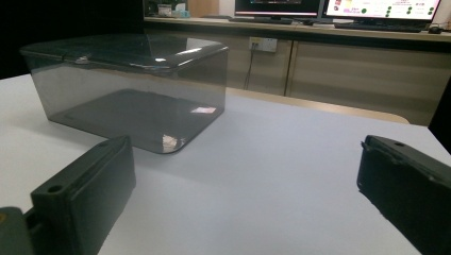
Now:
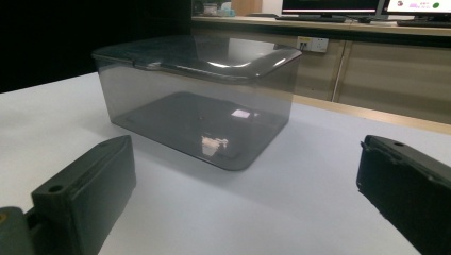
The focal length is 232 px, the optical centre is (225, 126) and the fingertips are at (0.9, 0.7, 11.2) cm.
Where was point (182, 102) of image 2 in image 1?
[123, 98]
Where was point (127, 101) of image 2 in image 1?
[62, 97]
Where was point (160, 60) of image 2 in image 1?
[89, 54]
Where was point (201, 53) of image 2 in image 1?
[131, 48]
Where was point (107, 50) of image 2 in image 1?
[37, 46]
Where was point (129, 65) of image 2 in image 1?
[60, 61]
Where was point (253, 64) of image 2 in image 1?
[177, 55]
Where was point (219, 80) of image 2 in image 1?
[143, 70]
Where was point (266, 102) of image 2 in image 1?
[194, 91]
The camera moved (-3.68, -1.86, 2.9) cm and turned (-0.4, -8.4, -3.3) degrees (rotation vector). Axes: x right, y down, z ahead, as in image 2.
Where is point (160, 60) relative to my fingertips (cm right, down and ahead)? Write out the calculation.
Same point in image 1: (89, 54)
Lens distortion: small
Without the rotation = (89, 54) rotated by (0.4, 8.4, 3.3) degrees = (135, 51)
Parallax in x = 135 − 160 = -25 px
Pixels from centre = 135 − 225 = -90 px
Depth = (focal length × move right − pixels from centre × move ahead) ÷ parallax = (232 × (-3.68) − (-90) × 2.9) ÷ (-25) = (-853.76 − (-261)) ÷ (-25) = -592.76 ÷ (-25) = 23.7 cm
Right of the camera = (x − centre x) × depth ÷ focal length = (160 − 225) × 23.7 ÷ 232 = -6.6 cm
Down from the camera = (y − centre y) × depth ÷ focal length = (60 − 126) × 23.7 ÷ 232 = -6.7 cm
From the fingertips = (right, down, depth) − fingertips = (-6.6, -6.7, 23.7) − (0.9, 0.7, 11.2) = (-7.5, -7.4, 12.5) cm
Between the fingers? no
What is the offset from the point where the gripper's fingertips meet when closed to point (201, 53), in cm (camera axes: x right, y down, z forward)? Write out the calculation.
Same point in image 1: (131, 48)
Lens distortion: small
Without the rotation = (131, 48) rotated by (0.4, 8.4, 3.3) degrees = (173, 46)
Parallax in x = 173 − 201 = -28 px
Pixels from centre = 173 − 225 = -52 px
Depth = (focal length × move right − pixels from centre × move ahead) ÷ parallax = (232 × (-3.68) − (-52) × 2.9) ÷ (-28) = (-853.76 − (-150.8)) ÷ (-28) = -702.96 ÷ (-28) = 25.1 cm
Right of the camera = (x − centre x) × depth ÷ focal length = (201 − 225) × 25.1 ÷ 232 = -2.6 cm
Down from the camera = (y − centre y) × depth ÷ focal length = (53 − 126) × 25.1 ÷ 232 = -7.9 cm
From the fingertips = (right, down, depth) − fingertips = (-2.6, -7.9, 25.1) − (0.9, 0.7, 11.2) = (-3.5, -8.6, 13.9) cm
Between the fingers? no
